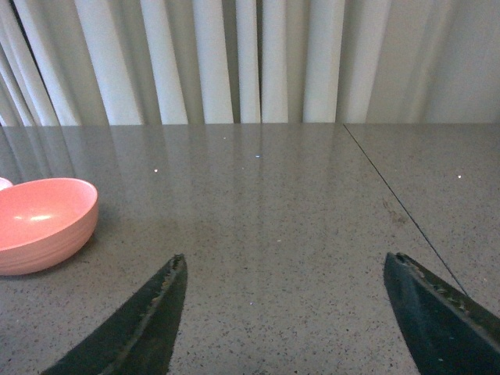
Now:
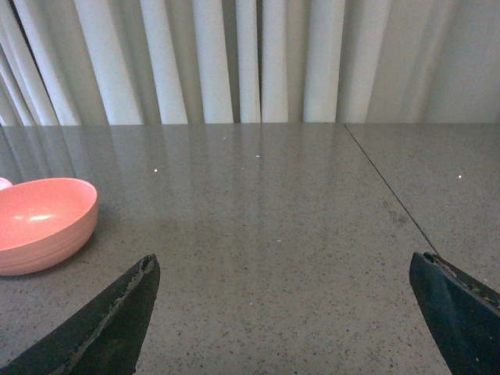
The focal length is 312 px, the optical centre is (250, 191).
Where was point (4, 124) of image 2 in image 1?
[4, 124]
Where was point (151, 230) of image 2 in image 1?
[152, 230]
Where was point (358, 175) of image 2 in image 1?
[358, 175]
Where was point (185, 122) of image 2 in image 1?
[185, 122]
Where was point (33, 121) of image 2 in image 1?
[33, 121]
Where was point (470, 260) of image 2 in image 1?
[470, 260]
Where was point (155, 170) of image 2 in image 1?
[156, 170]
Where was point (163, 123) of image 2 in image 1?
[163, 123]
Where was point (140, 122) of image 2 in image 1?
[140, 122]
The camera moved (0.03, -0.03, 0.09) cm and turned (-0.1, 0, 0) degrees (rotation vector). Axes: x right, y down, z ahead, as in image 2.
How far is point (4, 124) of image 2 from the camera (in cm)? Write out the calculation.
In image 1: (4, 124)
Lens distortion: small
Without the rotation = (4, 124) rotated by (0.1, 0, 0) degrees = (4, 123)
Shift in y = 123 - 124 = -1 px, too small to triangulate
Depth ≈ 73.0 cm
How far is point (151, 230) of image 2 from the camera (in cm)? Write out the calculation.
In image 1: (152, 230)
Lens distortion: small
Without the rotation = (152, 230) rotated by (0.1, 0, 0) degrees = (152, 229)
Shift in x = 152 - 151 = 1 px, too small to triangulate
Depth ≈ 37.9 cm
